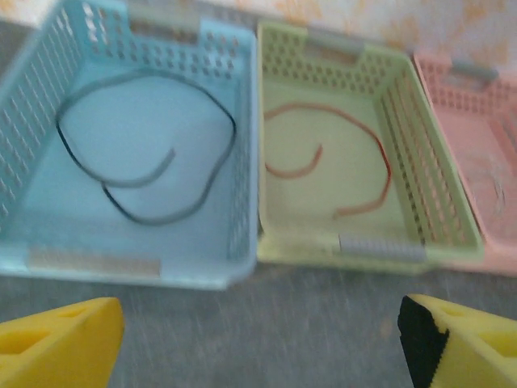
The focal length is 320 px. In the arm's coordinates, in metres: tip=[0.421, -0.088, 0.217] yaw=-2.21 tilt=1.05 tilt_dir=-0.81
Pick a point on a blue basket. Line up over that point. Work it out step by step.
Blue basket: pixel (130, 267)
Spot straight below the gripper: (192, 367)
Offset right in the picture ≈ -0.053 m
Offset up in the picture ≈ 0.051 m
Picture right, in the arm's axes = (cos(yaw), sin(yaw)) = (cos(-2.21), sin(-2.21)) = (-0.597, -0.803)
Picture up, in the arm's axes = (-sin(yaw), cos(yaw)) = (0.803, -0.597)
Move = offset right × picture right + offset up × picture up = -0.053 × (-0.597, -0.803) + 0.051 × (0.803, -0.597) = (0.073, 0.012) m
New position = tip + move = (0.421, -0.088) + (0.073, 0.012) = (0.494, -0.076) m
Length of the move = √(0.073² + 0.012²) = 0.074 m
Lined up before the move (within 0.02 m)? 0.074 ≥ 0.02, so no
